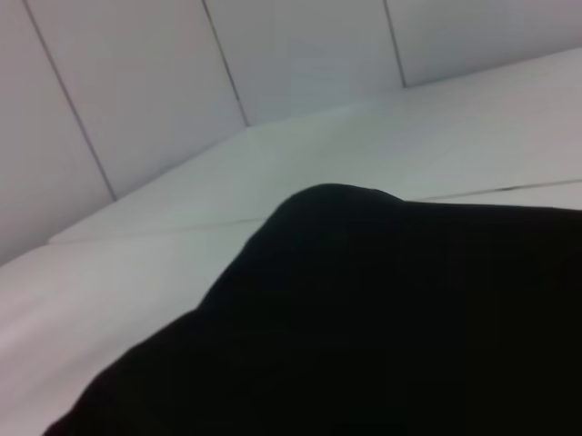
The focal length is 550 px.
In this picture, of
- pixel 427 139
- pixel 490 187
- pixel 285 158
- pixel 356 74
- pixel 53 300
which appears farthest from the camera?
pixel 356 74

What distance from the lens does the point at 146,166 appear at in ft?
3.478

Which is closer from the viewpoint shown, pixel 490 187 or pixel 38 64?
pixel 490 187

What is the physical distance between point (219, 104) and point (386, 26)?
39.2cm

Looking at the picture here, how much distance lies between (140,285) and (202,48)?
0.756m

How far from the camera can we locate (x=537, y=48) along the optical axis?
0.902 m

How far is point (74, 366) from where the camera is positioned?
0.413 m

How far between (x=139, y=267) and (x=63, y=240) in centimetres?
30.5

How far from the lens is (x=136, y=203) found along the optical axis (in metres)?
0.905

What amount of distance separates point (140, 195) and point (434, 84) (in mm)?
555

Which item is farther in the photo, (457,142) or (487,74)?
(487,74)

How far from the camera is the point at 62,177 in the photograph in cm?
94.2

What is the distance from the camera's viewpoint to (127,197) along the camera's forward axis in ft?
3.169

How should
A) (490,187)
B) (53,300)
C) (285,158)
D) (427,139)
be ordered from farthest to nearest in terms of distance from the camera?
(285,158), (427,139), (53,300), (490,187)

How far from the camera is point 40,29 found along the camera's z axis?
2.994ft

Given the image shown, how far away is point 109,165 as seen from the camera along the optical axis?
1.004 meters

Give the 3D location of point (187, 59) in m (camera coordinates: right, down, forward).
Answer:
(-0.221, -0.327, 1.130)

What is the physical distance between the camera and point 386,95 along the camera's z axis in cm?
104.0

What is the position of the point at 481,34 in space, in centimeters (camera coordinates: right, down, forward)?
(31.0, -31.1, 93.1)

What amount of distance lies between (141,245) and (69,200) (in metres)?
0.357

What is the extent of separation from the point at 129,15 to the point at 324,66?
0.376 metres

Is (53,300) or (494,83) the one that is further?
(494,83)

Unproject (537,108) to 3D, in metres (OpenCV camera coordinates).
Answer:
(0.279, -0.128, 0.642)
